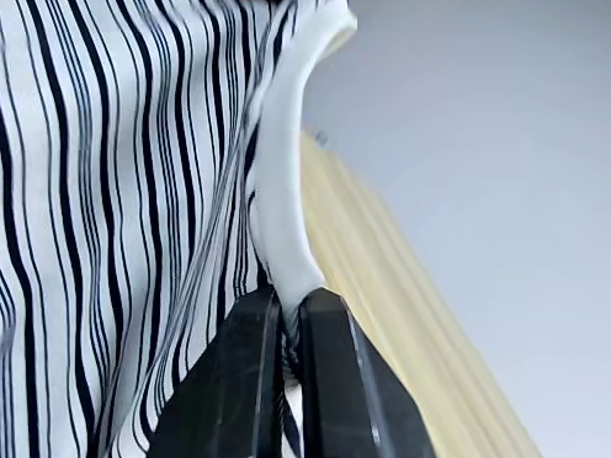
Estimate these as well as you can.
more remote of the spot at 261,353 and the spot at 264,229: The spot at 264,229
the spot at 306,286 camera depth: 85 millimeters
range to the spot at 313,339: 66 millimeters
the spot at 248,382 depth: 59 millimeters
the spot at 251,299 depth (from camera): 78 millimeters
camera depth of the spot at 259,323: 72 millimeters
